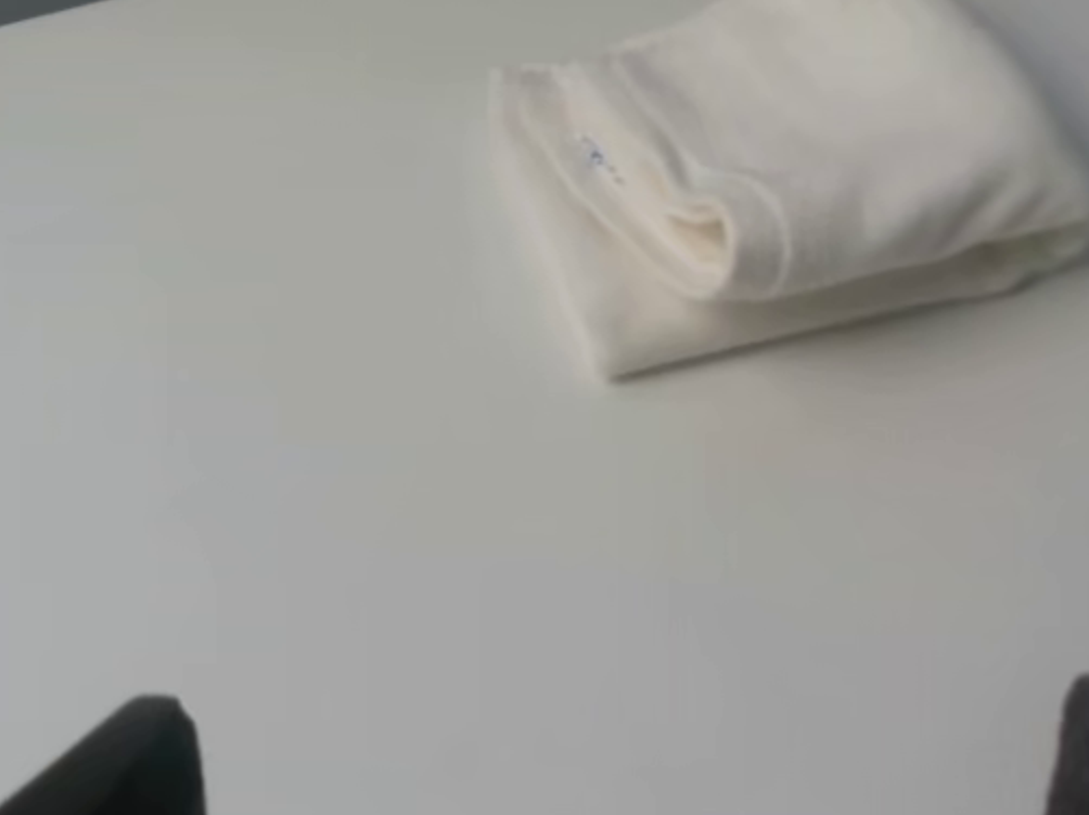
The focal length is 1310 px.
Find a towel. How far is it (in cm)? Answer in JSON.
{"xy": [792, 150], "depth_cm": 50.0}
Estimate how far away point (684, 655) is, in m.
0.411
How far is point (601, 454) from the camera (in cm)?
45.9
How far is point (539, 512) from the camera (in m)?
0.444
